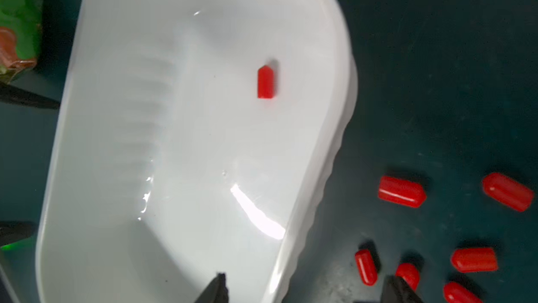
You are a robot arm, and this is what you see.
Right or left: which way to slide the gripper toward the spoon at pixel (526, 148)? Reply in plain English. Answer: I can't answer that: there isn't a spoon in the photo.
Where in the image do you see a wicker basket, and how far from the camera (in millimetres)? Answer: I don't see the wicker basket anywhere in the frame.
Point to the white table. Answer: I don't see the white table anywhere in the frame.
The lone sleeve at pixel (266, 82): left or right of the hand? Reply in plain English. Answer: The answer is left.
